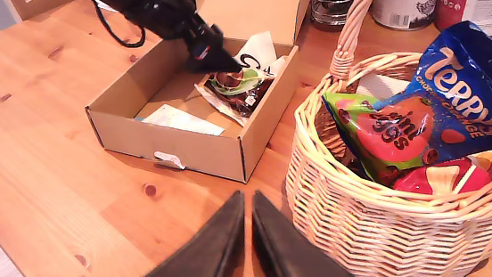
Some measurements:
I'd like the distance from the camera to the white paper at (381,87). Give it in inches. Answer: roughly 15.3 inches
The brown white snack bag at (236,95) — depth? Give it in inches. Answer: roughly 20.4 inches
